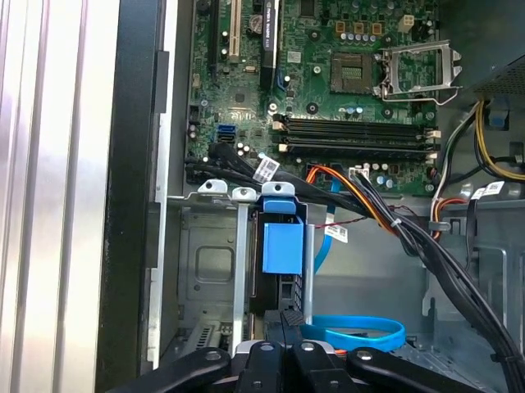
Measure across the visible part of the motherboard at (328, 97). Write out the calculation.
Actual span ≈ 23.1 cm
Edges: (190, 97), (427, 97)
Span in the image = 427 - 190 = 237 px
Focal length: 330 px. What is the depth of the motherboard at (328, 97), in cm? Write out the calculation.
Distance = focal length · actual span / span in the image = 330 · 23.1 / 237 = 32.2 cm
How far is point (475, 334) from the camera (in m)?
0.260
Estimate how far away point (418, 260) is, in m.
0.334
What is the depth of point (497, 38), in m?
0.255
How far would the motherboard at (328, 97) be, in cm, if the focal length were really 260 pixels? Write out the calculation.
Distance = focal length · actual span / span in the image = 260 · 23.1 / 237 = 25.3 cm
